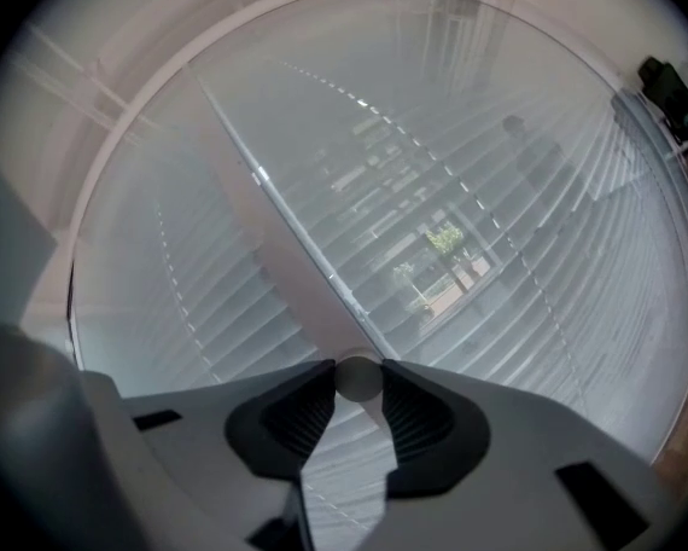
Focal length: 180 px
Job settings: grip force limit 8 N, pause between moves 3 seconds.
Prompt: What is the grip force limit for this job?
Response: The grip force limit is 8 N.

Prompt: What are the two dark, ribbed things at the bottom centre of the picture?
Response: They are the fingertips of the gripper.

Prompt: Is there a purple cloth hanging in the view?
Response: No, there is no purple cloth in view.

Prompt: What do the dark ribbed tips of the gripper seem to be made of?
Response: Black rubber or plastic

Prompt: Is the spot seen at <359, 386> more in the foreground than the spot at <427, 320>? Write 1 for yes and 0 for no.
Response: 1

Prompt: Find the depth of the spot at <337, 155>.
Response: The depth is 0.17 m.

